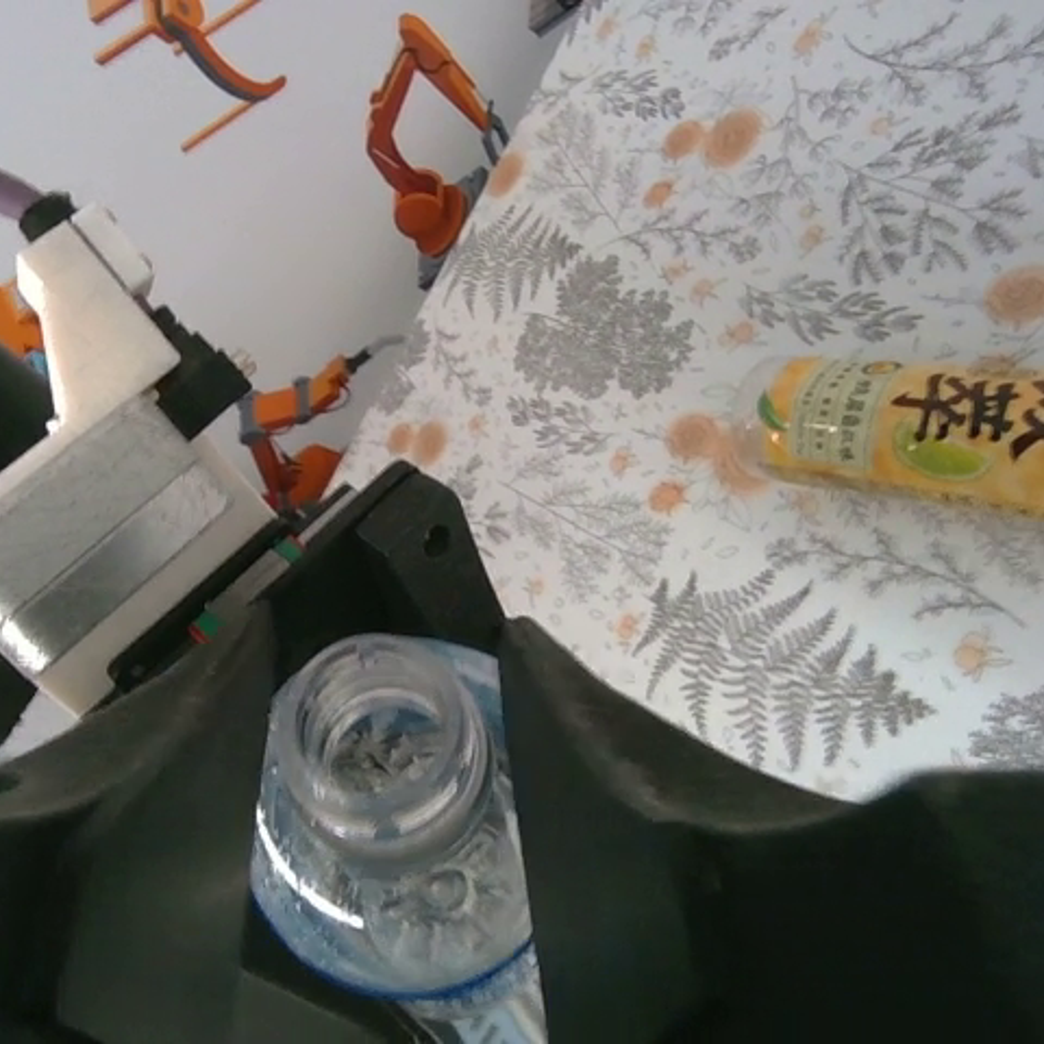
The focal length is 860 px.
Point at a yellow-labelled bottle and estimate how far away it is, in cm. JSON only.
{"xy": [947, 436], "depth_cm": 34.8}
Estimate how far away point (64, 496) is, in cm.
12.9
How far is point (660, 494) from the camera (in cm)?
52.0
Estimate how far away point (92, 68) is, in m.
0.62
